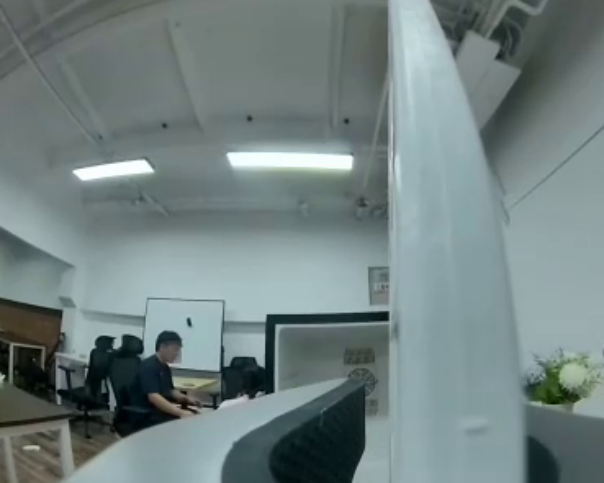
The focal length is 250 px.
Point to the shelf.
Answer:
[436, 334]

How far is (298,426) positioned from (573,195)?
2.018 m

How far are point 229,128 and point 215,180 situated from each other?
0.878 m

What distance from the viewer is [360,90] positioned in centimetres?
228.6

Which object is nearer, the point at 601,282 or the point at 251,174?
the point at 601,282

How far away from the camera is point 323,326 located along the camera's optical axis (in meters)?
0.513

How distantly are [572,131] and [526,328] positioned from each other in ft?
5.186

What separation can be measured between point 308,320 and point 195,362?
3.343 metres

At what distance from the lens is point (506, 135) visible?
1.670 metres

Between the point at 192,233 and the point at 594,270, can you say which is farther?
the point at 192,233

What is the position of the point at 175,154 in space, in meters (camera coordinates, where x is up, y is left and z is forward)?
(1.074, 1.618, 3.086)

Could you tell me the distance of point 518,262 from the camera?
150.8cm

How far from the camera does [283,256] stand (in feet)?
12.009

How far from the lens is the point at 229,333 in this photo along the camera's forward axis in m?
3.313

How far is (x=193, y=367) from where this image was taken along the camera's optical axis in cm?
313.7

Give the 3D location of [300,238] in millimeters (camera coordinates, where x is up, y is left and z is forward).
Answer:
(50, 28, 3750)

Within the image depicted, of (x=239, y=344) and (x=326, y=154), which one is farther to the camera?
(x=239, y=344)

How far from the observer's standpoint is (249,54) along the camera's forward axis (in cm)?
208.2
